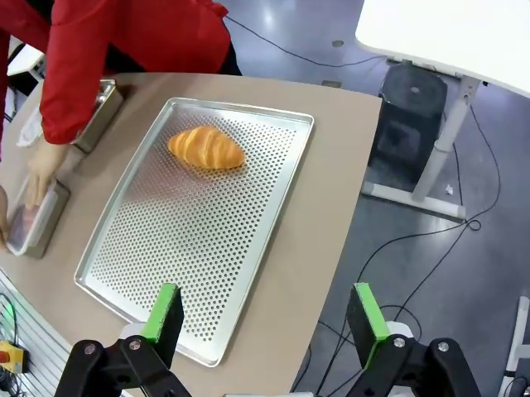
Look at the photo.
The real-world width of the golden croissant-shaped bread near <203, 146> is close to 6.9 cm.
Measured from the camera, the golden croissant-shaped bread near <203, 146> is 45.1 cm away.
